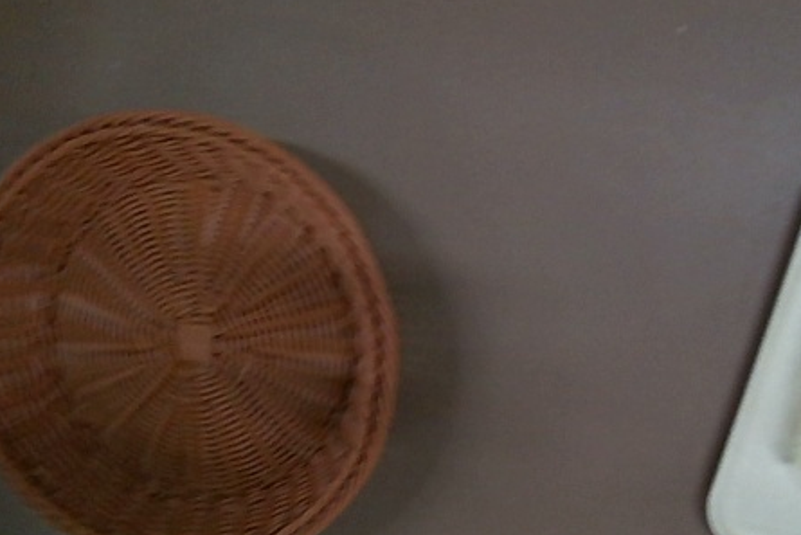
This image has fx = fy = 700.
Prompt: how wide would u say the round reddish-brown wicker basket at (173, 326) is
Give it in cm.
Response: 29 cm

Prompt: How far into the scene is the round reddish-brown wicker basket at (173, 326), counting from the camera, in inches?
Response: 18 in

